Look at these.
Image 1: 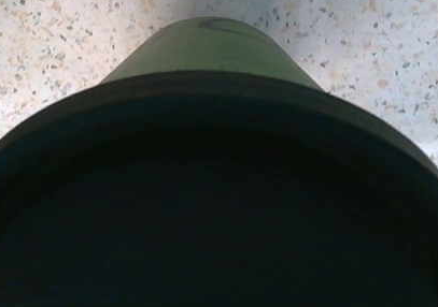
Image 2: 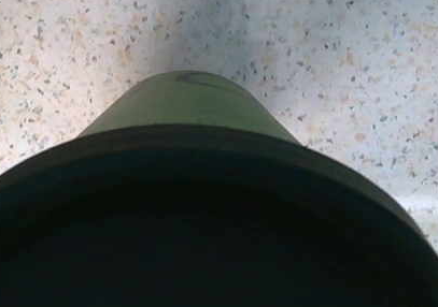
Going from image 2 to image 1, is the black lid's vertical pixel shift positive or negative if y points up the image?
Positive.
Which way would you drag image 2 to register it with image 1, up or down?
Up.
